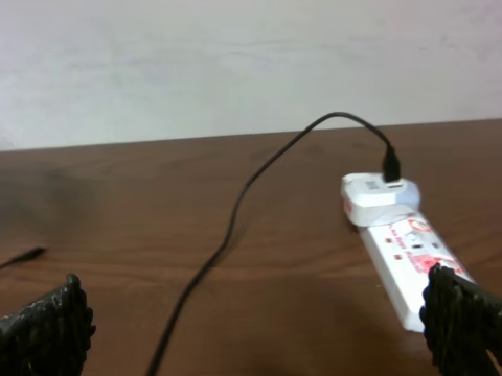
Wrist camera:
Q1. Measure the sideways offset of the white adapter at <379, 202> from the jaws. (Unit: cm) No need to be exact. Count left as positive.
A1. -12

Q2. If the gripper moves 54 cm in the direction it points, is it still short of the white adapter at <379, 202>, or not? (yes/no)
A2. no

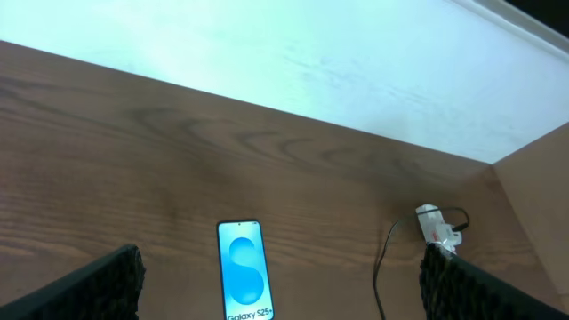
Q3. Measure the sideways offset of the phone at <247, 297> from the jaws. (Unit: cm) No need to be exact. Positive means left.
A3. 6

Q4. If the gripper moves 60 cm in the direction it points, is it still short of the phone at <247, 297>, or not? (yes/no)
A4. no

